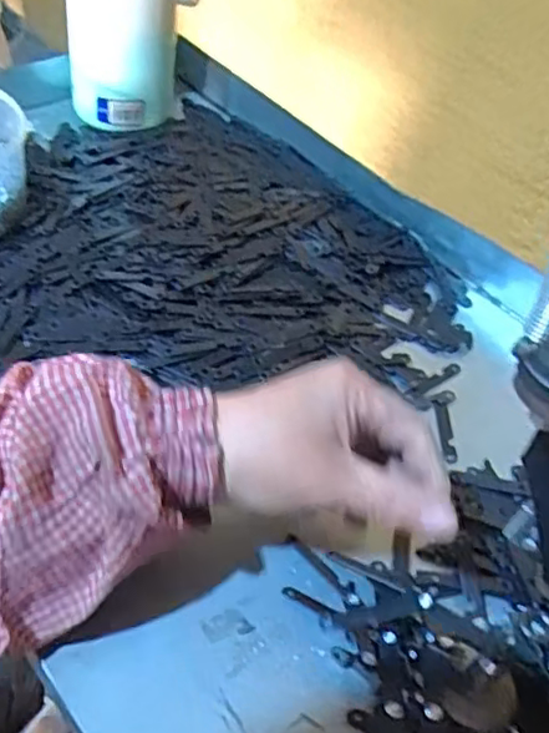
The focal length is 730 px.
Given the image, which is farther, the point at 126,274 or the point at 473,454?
the point at 126,274

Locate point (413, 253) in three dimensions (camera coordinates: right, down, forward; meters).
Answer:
(0.104, -0.084, 0.575)

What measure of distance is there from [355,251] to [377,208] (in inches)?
2.32

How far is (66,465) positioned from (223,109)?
0.496 m

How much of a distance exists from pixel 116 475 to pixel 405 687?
0.164m

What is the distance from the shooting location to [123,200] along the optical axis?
570 mm

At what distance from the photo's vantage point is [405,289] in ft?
1.823

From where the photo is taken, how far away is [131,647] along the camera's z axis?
33.3 centimetres

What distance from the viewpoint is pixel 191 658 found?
33.4cm

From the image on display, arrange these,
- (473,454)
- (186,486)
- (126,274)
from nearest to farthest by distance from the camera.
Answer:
(186,486), (473,454), (126,274)

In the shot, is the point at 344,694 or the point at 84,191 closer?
the point at 344,694

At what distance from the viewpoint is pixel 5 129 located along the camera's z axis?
22.74 inches

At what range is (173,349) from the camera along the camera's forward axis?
46.2 centimetres

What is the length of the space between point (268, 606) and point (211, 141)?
17.13 inches

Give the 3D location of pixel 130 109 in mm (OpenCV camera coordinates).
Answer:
(-127, -223, 644)

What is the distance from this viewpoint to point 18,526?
11.23 inches

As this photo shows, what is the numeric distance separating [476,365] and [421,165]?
3.915 feet

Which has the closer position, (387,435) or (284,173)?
(387,435)

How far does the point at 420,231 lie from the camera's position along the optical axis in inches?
23.35

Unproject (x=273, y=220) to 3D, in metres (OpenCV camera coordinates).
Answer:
(-0.002, -0.109, 0.559)

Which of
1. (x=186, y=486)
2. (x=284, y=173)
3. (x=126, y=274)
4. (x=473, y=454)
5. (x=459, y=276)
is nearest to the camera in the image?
(x=186, y=486)

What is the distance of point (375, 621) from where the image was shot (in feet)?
1.157

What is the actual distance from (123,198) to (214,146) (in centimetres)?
11.5
